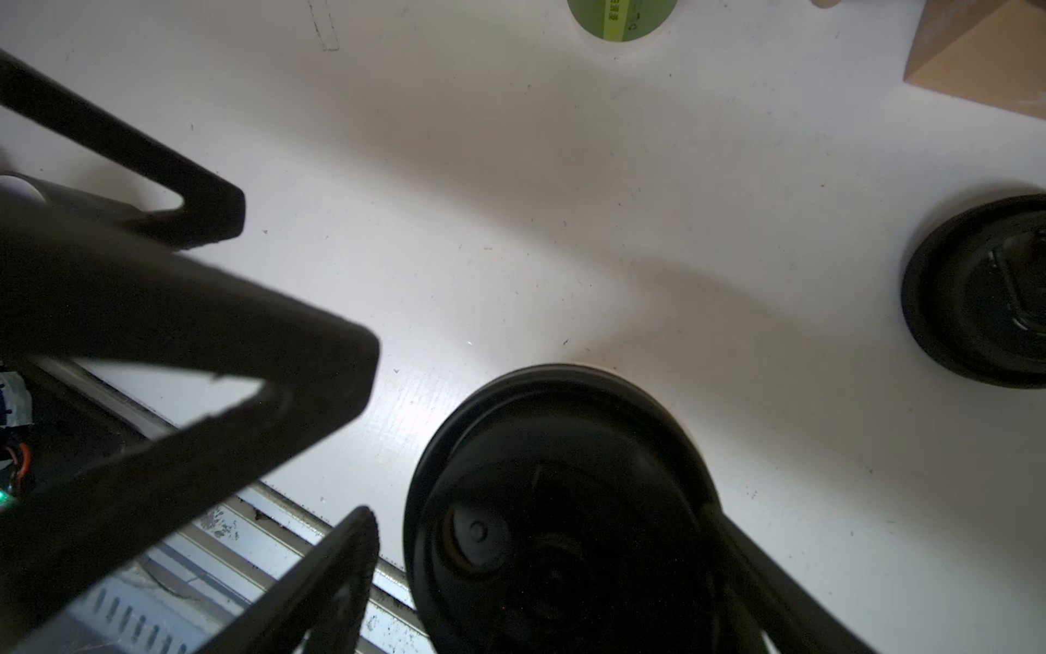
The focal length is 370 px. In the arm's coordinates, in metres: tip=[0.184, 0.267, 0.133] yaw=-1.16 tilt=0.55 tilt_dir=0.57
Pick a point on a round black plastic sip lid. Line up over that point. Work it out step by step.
Round black plastic sip lid: at (953, 323)
Going straight down, the gripper lands at: (531, 527)
Gap right in the image: about 0.200 m
Gap up in the image: about 0.053 m
Image right, in the arm's axes = (cos(yaw), sin(yaw)) = (cos(-1.16), sin(-1.16)) = (0.399, -0.917)
Image up, in the arm's axes = (-sin(yaw), cos(yaw)) = (0.917, 0.399)
Move = gap right * image right + gap up * image up = 0.200 * (0.399, -0.917) + 0.053 * (0.917, 0.399) = (0.128, -0.162) m
New position = tip + move = (0.184, 0.267) + (0.128, -0.162) = (0.312, 0.105) m
Distance to move = sqrt(0.128^2 + (-0.162)^2) = 0.206 m
Lined up before the move (within 0.02 m)? 0.206 >= 0.02, so no
